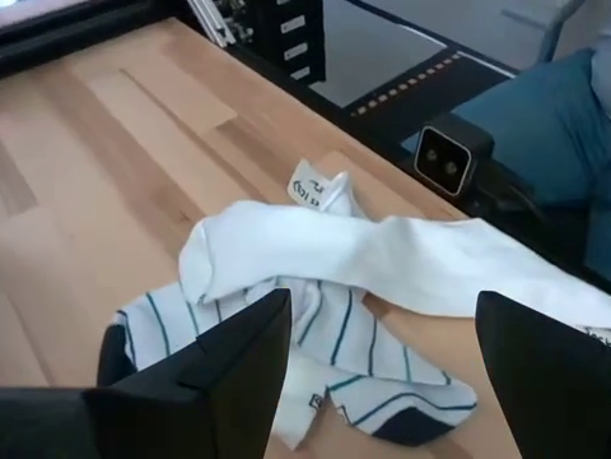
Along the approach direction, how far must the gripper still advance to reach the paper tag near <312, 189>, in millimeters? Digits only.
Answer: 196
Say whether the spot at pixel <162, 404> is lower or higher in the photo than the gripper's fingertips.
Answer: lower
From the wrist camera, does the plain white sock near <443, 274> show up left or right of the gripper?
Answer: right
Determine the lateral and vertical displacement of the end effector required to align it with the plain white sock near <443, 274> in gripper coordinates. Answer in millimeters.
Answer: 52 to the right, 59 down
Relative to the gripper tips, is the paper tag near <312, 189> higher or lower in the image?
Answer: higher
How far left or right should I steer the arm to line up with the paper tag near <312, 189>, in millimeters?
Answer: 35 to the left
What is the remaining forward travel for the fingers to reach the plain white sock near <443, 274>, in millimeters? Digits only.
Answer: 142
